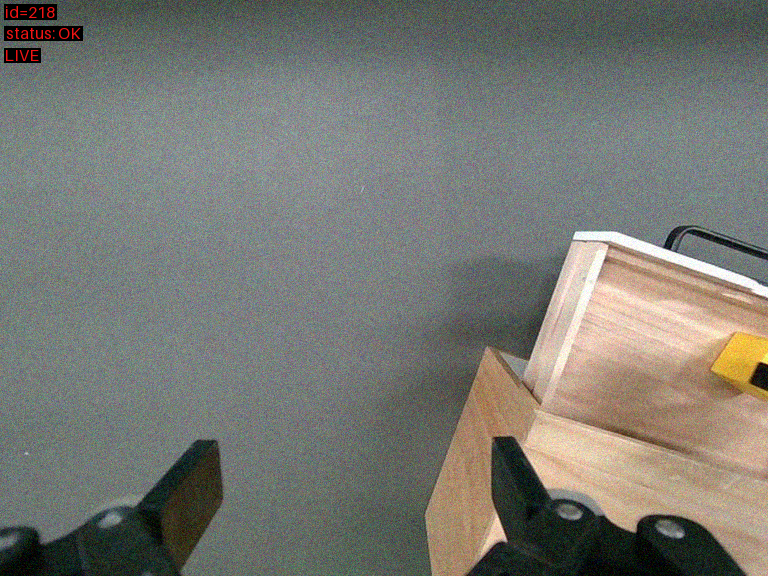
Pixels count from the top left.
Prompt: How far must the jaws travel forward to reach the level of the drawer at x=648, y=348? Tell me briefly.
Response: 31.2 cm or so.

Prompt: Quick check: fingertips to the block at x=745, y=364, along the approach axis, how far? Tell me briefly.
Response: 27.6 cm or so.

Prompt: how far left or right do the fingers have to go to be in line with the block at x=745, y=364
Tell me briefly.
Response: It's 35.2 cm to the right.

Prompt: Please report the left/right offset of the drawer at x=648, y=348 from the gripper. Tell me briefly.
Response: I'd say 27.9 cm to the right.

